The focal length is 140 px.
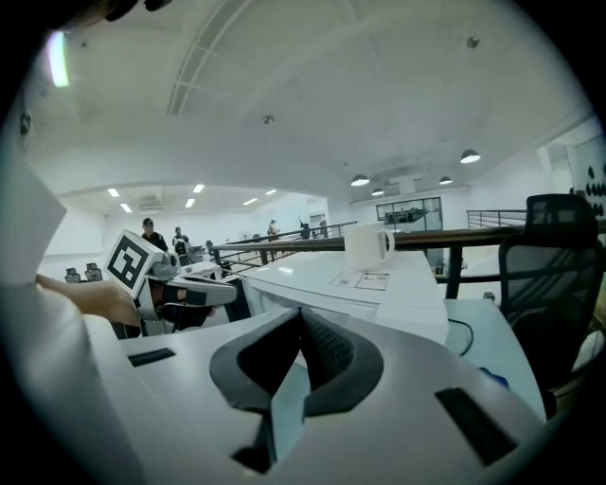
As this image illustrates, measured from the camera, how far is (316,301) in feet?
0.739

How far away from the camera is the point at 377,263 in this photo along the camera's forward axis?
0.251 m

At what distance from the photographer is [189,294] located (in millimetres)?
135
